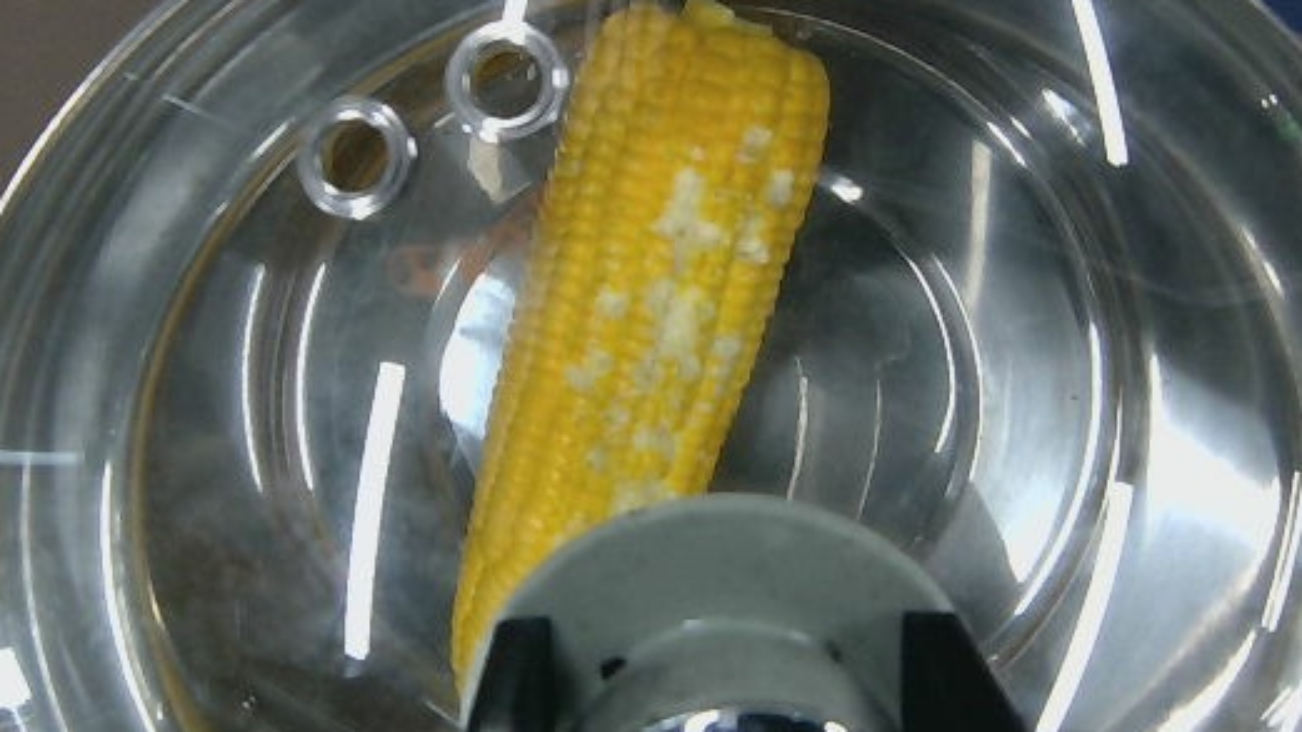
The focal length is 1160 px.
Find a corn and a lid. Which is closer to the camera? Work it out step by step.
Corn: at (646, 333), depth ≈ 22.8 cm
Lid: at (1035, 308), depth ≈ 26.1 cm
Comparison: 22.8 < 26.1
Closer to the camera: corn
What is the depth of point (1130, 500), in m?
0.248
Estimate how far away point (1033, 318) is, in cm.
26.2
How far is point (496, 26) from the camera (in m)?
0.207
